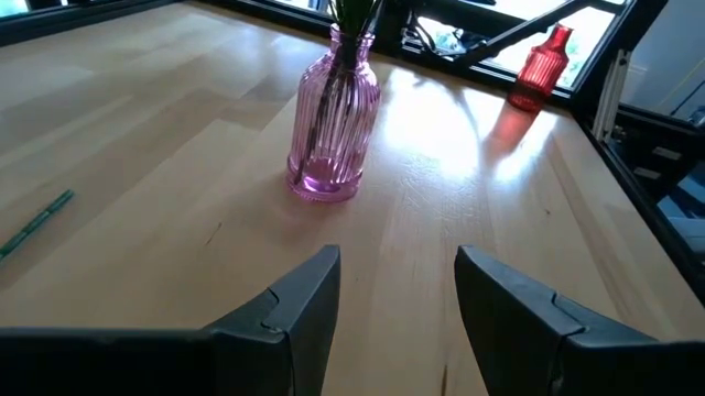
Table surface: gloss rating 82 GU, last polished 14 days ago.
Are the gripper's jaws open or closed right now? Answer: The gripper is open.
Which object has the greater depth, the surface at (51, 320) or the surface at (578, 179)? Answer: It would be the surface at (578, 179).
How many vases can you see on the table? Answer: There are two vases on the table.
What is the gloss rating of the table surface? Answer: 82 GU
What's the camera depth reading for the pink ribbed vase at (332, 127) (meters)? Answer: About 0.266 meters.
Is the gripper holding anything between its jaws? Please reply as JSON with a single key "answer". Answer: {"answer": "no"}
